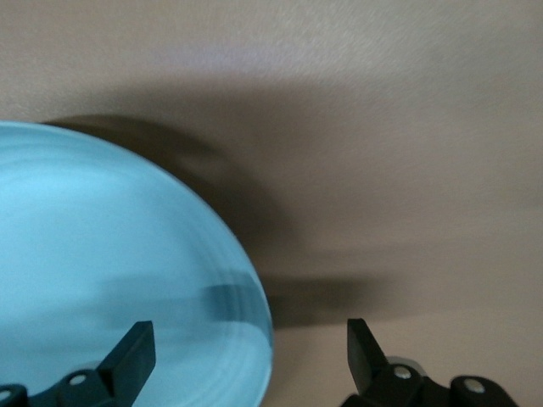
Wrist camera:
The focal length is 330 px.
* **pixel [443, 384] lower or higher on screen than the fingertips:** lower
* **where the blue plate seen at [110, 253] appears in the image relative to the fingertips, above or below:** above
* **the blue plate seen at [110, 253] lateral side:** left
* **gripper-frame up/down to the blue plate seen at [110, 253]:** up by 4 centimeters
